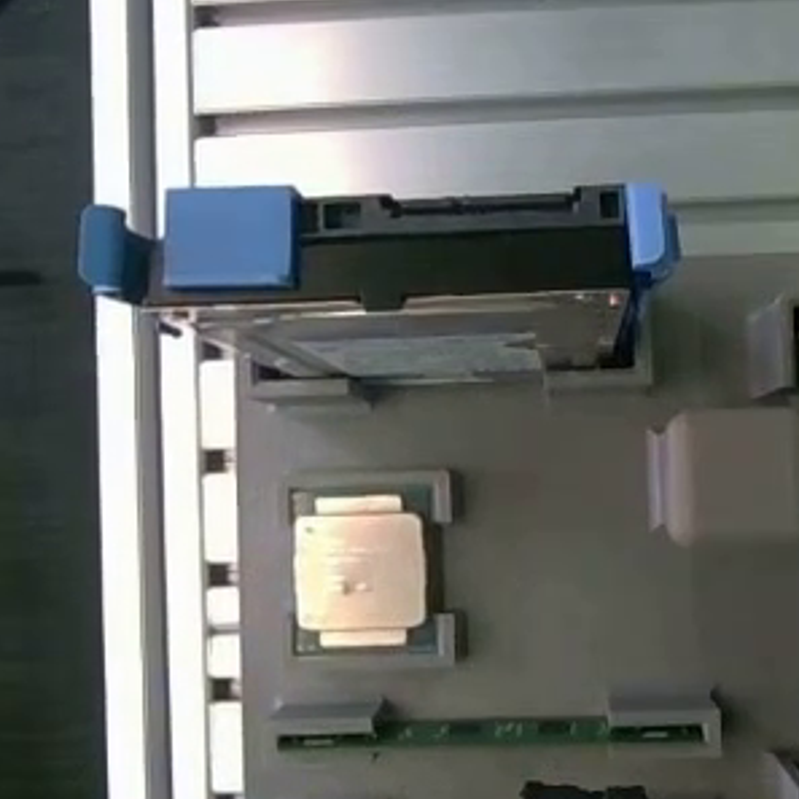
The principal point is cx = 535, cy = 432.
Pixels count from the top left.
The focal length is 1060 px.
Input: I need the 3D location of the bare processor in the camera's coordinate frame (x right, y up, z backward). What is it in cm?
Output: (-5.9, -4.7, -34.7)
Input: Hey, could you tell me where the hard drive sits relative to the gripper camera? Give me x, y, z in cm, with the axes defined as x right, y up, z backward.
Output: (-3.0, 2.7, -21.4)
